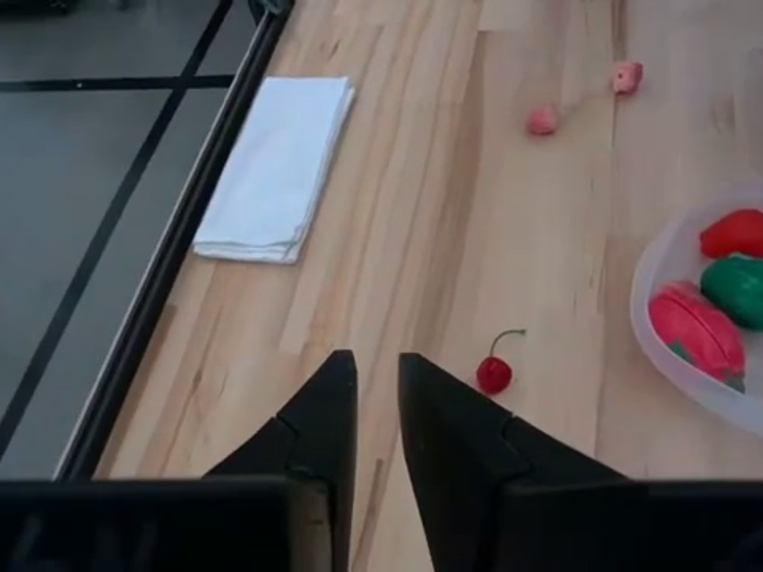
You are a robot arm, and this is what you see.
Give the pixel coordinates of a cherry. column 495, row 374
